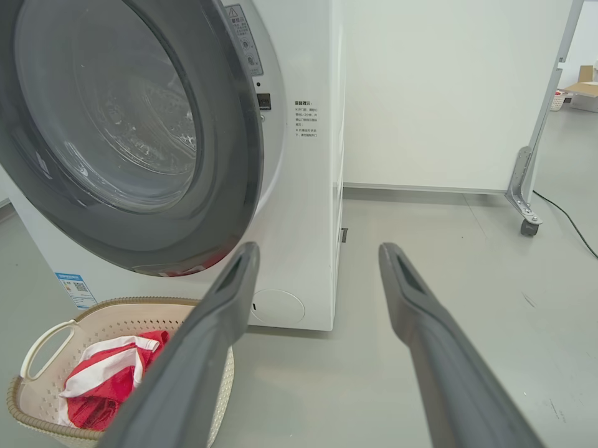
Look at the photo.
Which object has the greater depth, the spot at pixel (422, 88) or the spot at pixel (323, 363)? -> the spot at pixel (422, 88)
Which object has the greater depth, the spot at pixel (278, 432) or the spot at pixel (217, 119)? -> the spot at pixel (278, 432)
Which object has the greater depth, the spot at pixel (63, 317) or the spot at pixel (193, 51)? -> the spot at pixel (63, 317)
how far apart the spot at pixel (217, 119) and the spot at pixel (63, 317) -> roughly 0.670 m
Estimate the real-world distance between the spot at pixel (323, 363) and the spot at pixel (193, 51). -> roughly 0.517 m
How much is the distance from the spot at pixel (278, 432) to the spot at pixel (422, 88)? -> roughly 0.943 m
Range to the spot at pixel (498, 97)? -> roughly 0.881 m
